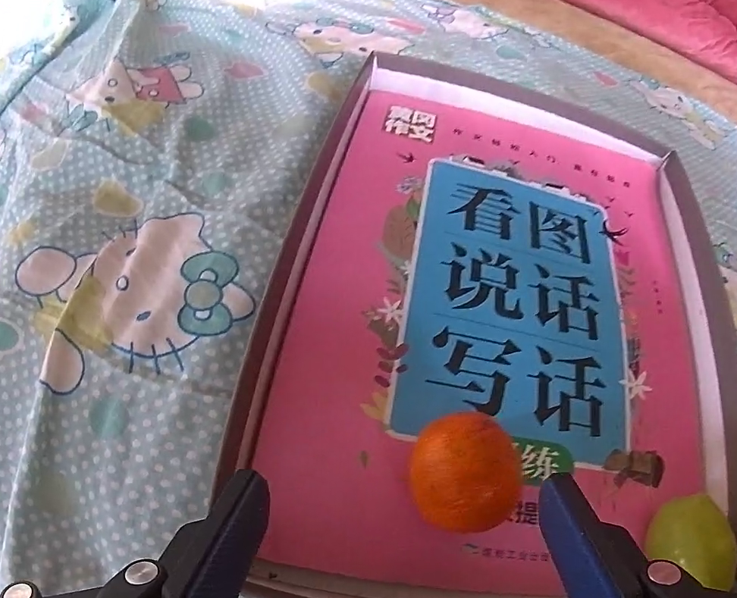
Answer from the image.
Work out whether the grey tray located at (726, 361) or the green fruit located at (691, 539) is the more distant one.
The grey tray
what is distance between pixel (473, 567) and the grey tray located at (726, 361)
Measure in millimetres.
Around 170 millimetres
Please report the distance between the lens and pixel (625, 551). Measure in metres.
Around 0.072 metres
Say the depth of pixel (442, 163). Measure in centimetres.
Around 26.5 centimetres
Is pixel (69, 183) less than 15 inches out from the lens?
Yes
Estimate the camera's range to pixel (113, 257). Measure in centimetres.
Around 20.8 centimetres
